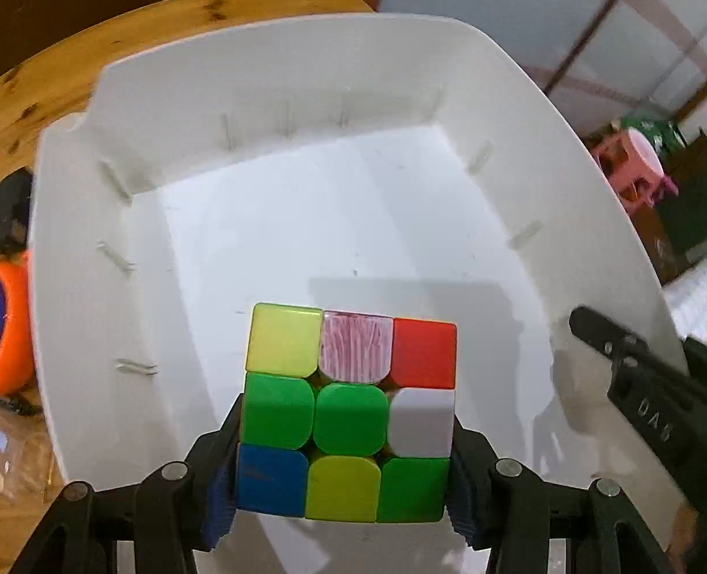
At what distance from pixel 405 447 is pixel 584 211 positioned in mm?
156

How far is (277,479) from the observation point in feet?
0.24

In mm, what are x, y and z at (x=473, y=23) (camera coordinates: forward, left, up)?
(699, -321, 695)

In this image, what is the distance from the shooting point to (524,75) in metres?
0.16

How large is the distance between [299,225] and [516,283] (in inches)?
5.40

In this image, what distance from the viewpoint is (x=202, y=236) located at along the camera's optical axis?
182 millimetres

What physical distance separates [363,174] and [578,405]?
0.20 metres

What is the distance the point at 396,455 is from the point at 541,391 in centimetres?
15.0

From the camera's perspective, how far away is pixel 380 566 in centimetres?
13.8

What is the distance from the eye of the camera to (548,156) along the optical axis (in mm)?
166

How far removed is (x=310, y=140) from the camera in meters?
0.22

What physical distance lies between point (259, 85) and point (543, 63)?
1167 mm

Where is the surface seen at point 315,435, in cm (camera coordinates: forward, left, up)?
(7.8, 0.9, -3.5)

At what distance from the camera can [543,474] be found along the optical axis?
168mm

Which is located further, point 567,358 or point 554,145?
point 567,358

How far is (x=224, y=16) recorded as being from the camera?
27.0 centimetres

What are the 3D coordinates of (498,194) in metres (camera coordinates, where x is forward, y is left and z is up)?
(0.213, -0.095, 0.061)

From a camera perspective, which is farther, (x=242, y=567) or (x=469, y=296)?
(x=469, y=296)

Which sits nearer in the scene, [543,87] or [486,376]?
[486,376]

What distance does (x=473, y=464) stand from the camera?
74mm

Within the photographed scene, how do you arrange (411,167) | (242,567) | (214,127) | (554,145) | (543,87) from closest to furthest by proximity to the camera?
(242,567) → (554,145) → (214,127) → (411,167) → (543,87)

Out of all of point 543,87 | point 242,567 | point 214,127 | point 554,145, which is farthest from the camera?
point 543,87

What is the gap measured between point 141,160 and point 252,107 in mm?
72
